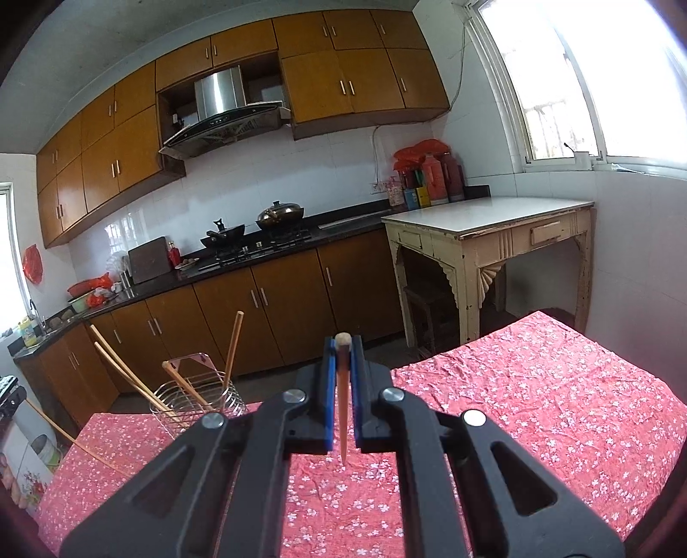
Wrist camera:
Of the point at x=218, y=144 and the red floral tablecloth at pixel x=537, y=399, the lower depth value goes to the red floral tablecloth at pixel x=537, y=399.
Of the point at x=262, y=309 and the point at x=376, y=162, the lower depth value goes to the point at x=262, y=309.
Of the point at x=256, y=175 and the point at x=481, y=184, the lower depth value goes to the point at x=481, y=184.
Of the point at x=470, y=214 and the point at x=176, y=256, the lower depth value goes to the point at x=470, y=214.
The red floral tablecloth at pixel x=537, y=399 and the point at x=470, y=214 are 0.74 metres apart.
The point at x=376, y=162 and the point at x=218, y=144 sit about 1.16 metres from each other.
Going straight from the point at x=262, y=309 to the point at x=256, y=175 covers 0.97 metres.
